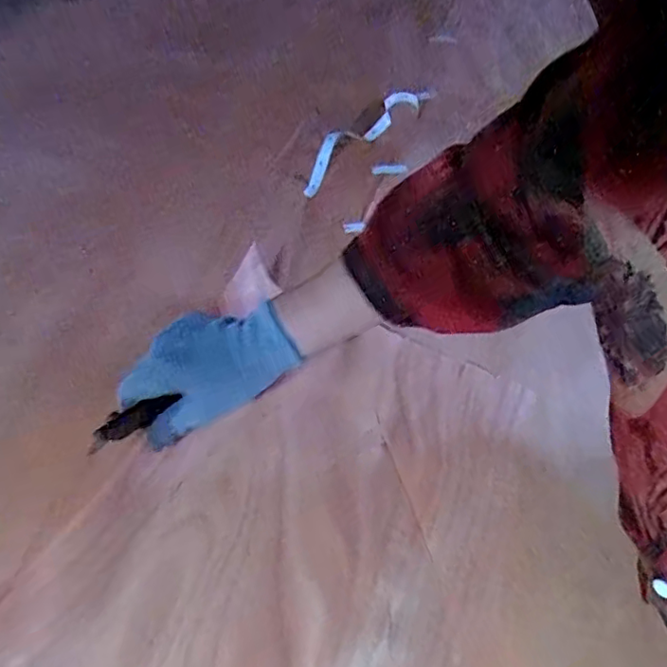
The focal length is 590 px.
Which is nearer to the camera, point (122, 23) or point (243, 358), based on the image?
point (243, 358)

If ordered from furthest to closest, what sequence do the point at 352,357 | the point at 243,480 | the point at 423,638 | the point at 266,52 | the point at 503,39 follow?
the point at 503,39 → the point at 266,52 → the point at 352,357 → the point at 243,480 → the point at 423,638

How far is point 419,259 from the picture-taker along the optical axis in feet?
1.369

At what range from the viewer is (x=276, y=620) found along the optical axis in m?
0.402

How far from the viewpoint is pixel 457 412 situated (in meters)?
0.519

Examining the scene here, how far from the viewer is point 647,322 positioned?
29.6 cm

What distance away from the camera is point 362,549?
1.434ft

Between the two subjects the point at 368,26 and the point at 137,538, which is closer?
the point at 137,538

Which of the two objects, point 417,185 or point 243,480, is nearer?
point 417,185

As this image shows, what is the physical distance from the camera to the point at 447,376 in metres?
0.548

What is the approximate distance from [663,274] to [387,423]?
0.912ft

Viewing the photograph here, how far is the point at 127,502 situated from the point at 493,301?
309 mm

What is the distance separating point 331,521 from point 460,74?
918 millimetres

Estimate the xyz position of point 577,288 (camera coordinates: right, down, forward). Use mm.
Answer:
(167, -31, 402)

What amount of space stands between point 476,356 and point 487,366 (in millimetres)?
14

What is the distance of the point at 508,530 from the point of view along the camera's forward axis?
1.486 feet

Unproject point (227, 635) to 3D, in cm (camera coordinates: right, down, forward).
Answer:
(-7.1, 20.2, 39.4)

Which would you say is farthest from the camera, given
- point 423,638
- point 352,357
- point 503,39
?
point 503,39

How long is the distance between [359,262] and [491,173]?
0.353 ft

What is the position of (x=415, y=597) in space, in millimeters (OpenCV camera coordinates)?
(58, 188, 419)

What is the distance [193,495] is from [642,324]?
333mm

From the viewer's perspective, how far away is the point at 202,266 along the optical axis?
77.6cm

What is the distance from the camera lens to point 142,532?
0.424 meters
